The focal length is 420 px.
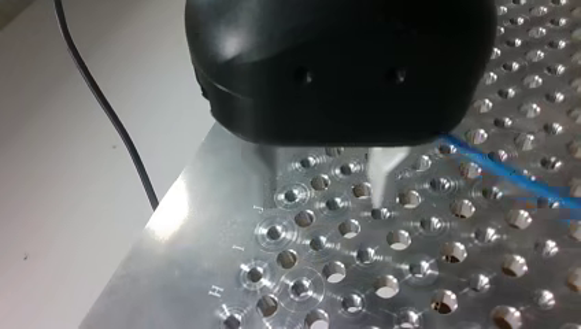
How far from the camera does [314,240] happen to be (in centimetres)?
17.3

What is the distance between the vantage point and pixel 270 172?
0.659 feet

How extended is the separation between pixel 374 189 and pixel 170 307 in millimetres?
98

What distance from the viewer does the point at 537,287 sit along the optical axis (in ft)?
0.476

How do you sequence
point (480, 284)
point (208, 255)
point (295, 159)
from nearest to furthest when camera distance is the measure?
point (480, 284) < point (208, 255) < point (295, 159)

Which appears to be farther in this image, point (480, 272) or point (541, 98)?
point (541, 98)

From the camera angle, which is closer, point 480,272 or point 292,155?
point 480,272

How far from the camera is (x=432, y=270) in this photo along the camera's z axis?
0.156 metres

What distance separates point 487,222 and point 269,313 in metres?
0.091

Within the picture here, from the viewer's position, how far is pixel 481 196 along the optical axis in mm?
169

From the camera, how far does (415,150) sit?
0.190 metres

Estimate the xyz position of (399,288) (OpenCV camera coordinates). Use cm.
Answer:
(3.9, 4.1, 15.5)

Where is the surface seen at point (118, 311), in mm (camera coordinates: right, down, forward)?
(-72, 55, 170)

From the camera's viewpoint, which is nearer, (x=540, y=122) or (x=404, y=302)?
(x=404, y=302)

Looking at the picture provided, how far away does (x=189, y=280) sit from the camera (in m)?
0.173

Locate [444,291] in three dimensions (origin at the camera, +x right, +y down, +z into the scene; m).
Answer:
(0.054, 0.041, 0.151)

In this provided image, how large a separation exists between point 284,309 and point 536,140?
128mm

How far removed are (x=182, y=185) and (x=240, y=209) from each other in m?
0.036

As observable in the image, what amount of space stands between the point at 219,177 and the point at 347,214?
0.221 feet

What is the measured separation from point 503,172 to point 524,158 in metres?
0.012

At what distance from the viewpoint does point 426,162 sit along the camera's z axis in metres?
0.185

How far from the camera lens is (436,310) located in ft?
0.485

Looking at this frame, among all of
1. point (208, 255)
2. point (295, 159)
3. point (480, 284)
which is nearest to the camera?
point (480, 284)
